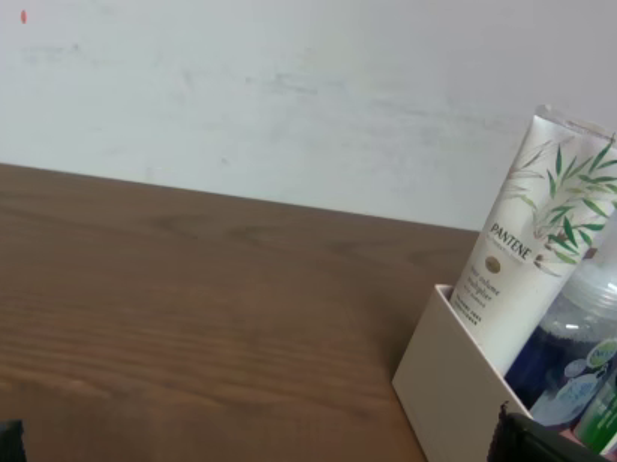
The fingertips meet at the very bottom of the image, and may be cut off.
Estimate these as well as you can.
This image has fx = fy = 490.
Query: Aligning with the tube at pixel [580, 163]. Lateral correction? Vertical correction? Roughly is fine. Reply in plain English.
Result: For a straight-on approach to the tube, shift the end effector 16 centimetres to the right and 1 centimetre up.
Query: gripper pushed 30 centimetres where it points... still short of the tube? Reply YES or NO.
Result: NO
Query: Determine whether the bottle at pixel [590, 326] is positioned to the right of the gripper in the frame. Reply YES or NO.
Result: YES
Query: fingertips to the bottle at pixel [590, 326], forward component along the gripper's axis only? Roughly is fine. Reply in plain English.
Result: Looking down the gripper's axis, the fingertips are behind the bottle at pixel [590, 326] by 18 centimetres.
